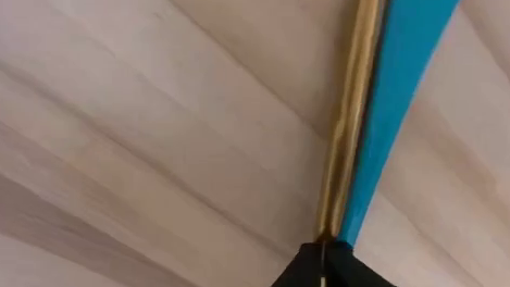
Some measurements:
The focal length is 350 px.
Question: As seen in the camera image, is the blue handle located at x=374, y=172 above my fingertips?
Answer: yes

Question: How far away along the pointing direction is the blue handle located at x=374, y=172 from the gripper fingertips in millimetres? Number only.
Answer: 8

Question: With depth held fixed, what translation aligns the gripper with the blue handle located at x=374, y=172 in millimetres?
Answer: right by 15 and up by 25

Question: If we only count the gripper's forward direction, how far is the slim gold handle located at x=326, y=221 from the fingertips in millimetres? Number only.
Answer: 8

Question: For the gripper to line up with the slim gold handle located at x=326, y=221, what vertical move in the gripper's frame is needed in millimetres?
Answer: up by 9

